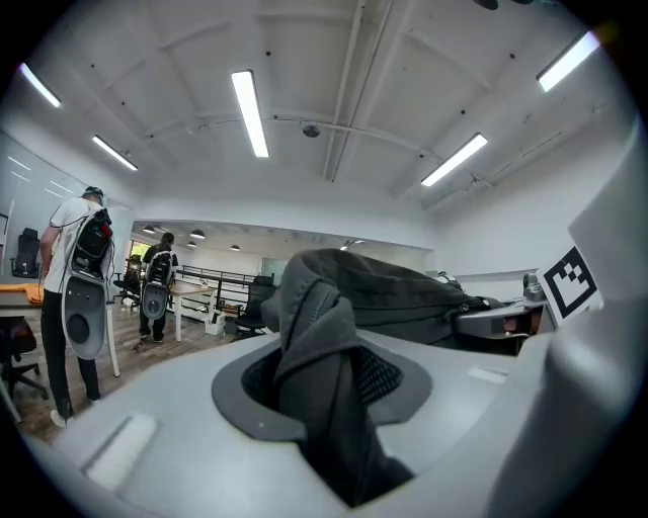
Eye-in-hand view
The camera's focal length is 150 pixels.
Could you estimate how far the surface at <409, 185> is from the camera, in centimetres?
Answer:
283.3 cm.
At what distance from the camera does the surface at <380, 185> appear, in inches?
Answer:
131.8 in.
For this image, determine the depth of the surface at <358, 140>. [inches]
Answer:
83.3 in.
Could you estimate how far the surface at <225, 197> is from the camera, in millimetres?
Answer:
2921 mm.
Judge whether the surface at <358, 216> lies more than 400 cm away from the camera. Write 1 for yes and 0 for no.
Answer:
0
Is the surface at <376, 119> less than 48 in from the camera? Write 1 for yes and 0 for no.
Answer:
0
